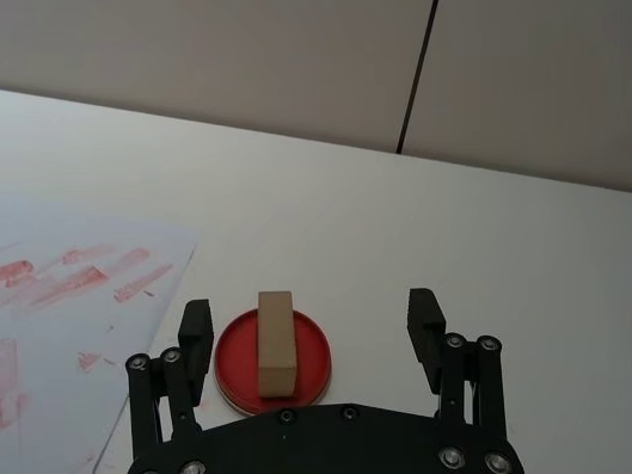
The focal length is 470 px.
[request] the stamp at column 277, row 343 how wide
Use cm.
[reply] 1.9 cm
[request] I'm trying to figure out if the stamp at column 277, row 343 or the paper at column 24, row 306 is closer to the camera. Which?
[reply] the stamp
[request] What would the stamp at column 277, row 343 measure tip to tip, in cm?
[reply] 5.4 cm
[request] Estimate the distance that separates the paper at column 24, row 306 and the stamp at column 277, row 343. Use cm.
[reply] 16.4 cm
